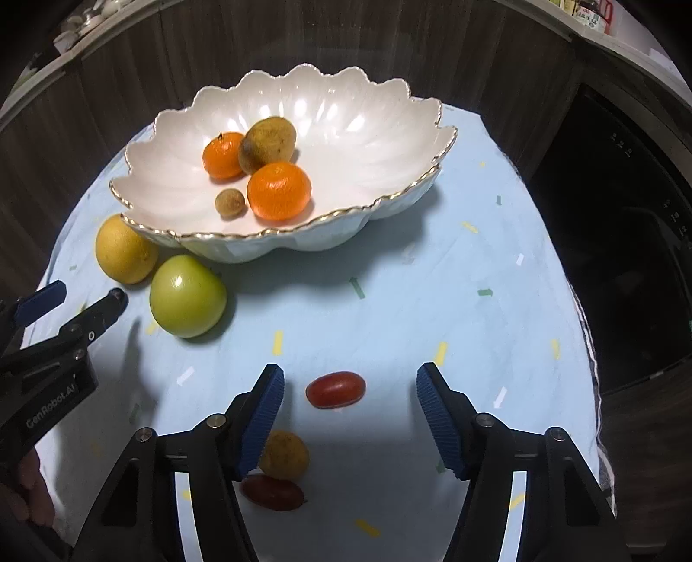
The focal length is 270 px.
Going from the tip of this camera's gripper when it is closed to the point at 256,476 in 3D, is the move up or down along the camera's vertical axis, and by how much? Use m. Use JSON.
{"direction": "down", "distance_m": 0.054}

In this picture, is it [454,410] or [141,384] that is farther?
[141,384]

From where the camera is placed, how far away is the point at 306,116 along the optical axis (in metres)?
0.250

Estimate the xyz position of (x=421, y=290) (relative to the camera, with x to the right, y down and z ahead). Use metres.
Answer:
(0.047, -0.006, 0.171)

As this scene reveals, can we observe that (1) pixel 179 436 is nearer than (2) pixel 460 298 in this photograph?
Yes

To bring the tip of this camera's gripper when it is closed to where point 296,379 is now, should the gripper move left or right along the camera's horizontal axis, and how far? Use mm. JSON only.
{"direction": "left", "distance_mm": 31}

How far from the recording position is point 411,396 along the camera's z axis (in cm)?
13.9

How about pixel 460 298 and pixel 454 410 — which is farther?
pixel 460 298

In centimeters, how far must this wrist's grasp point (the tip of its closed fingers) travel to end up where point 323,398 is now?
2.0

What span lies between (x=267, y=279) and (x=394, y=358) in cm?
9.4

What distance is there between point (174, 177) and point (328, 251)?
6.71 inches

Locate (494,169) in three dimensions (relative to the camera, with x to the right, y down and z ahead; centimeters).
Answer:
(16.0, -14.4, 23.9)

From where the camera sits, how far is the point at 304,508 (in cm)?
10.6

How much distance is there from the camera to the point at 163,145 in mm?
182

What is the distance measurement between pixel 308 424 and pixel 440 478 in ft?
0.263

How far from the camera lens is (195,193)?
198 millimetres

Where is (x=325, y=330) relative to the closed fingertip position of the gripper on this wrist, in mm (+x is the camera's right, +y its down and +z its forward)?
(-16, -18, 26)

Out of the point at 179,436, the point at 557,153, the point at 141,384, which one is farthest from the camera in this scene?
the point at 557,153

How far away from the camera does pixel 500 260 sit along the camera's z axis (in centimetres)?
18.4

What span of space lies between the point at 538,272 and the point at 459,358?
0.361 feet

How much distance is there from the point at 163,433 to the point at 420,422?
0.153m

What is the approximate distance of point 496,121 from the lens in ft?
1.593

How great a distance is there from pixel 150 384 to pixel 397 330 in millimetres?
162

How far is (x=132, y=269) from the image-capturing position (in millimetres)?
140

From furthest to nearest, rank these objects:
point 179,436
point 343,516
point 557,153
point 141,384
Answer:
point 557,153, point 141,384, point 343,516, point 179,436

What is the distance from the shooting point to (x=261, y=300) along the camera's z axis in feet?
0.531

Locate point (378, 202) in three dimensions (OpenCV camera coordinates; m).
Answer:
(0.014, -0.048, 0.128)
